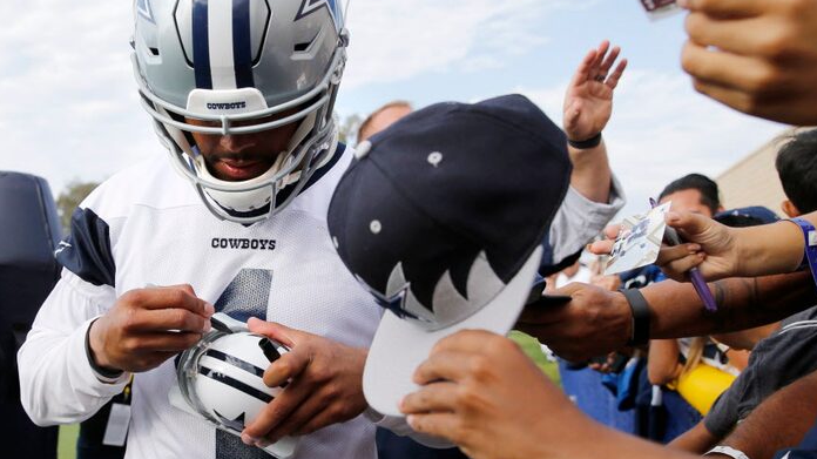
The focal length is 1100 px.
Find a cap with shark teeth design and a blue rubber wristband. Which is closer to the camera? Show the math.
Cap with shark teeth design: pixel (447, 227), depth ≈ 76.3 cm
Blue rubber wristband: pixel (812, 255), depth ≈ 116.3 cm
Depths: 76.3 < 116.3
Answer: cap with shark teeth design
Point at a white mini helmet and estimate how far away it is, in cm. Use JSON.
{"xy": [231, 378], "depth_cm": 95.8}
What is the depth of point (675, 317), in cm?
120.8
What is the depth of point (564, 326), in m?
1.088
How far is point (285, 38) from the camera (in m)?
1.006
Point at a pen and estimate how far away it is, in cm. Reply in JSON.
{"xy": [691, 272], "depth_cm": 112.9}
